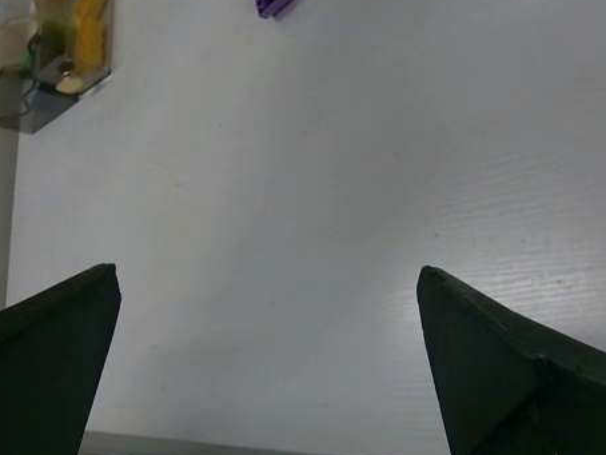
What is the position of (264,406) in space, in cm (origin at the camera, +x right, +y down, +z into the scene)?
(-2.9, 13.7, 40.4)

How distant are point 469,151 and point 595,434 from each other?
274 mm

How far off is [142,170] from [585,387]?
1.794 feet

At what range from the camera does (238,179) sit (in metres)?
0.459

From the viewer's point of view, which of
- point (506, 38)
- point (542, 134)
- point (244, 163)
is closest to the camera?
point (542, 134)

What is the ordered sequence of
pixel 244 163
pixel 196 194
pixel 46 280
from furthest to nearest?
pixel 46 280 > pixel 196 194 > pixel 244 163

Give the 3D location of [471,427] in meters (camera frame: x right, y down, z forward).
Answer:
(0.034, 0.041, 0.109)

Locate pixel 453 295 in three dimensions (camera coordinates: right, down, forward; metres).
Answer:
(0.034, 0.015, 0.121)

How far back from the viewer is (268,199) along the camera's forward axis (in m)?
0.431

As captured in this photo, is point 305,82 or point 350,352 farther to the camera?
point 305,82

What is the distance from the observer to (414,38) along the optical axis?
1.175 ft

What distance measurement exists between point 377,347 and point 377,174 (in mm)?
117

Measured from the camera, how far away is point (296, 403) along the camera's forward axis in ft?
1.260

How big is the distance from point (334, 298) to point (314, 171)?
98 millimetres

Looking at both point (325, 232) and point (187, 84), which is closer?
point (325, 232)

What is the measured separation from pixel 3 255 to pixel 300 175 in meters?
0.640

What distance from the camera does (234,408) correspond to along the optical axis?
0.426 meters

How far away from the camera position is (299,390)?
38.4cm

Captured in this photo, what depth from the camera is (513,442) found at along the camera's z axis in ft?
0.292

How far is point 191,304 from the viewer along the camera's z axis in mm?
477

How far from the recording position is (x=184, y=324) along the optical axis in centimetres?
48.1

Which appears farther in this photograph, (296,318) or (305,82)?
(305,82)

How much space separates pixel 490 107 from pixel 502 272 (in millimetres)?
99
